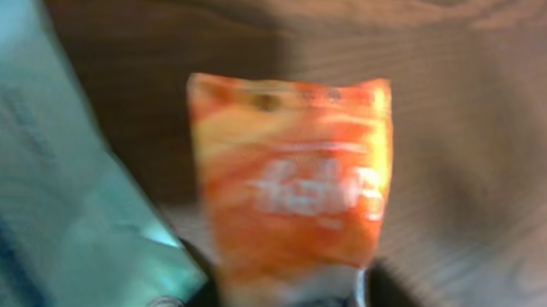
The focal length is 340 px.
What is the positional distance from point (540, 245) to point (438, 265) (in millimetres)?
140

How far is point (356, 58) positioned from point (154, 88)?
94 mm

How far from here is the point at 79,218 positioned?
94mm

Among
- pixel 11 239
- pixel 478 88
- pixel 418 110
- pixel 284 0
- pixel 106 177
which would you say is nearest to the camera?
pixel 11 239

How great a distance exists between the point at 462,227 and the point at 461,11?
0.137 metres

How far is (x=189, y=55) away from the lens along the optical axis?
4.88 inches

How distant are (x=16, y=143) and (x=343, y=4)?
0.137 meters

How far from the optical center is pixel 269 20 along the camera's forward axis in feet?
0.453

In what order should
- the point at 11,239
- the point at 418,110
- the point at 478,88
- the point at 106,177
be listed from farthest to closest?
1. the point at 478,88
2. the point at 418,110
3. the point at 106,177
4. the point at 11,239

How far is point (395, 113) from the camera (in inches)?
6.87

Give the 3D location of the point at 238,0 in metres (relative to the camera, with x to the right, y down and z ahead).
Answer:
(-0.014, -0.060, 0.131)

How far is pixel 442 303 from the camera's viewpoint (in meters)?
0.203

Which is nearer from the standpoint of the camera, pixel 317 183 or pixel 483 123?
pixel 317 183

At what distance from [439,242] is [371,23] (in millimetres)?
136

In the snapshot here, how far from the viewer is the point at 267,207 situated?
86 mm

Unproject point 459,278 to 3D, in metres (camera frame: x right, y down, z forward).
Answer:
(0.122, 0.083, 0.210)

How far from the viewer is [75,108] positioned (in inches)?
3.74

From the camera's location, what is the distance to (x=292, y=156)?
0.087 metres

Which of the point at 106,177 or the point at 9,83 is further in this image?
the point at 106,177

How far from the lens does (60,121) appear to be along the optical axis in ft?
0.297

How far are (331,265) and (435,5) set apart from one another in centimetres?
17.3

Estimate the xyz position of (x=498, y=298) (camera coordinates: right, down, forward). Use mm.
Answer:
(167, 108, 234)
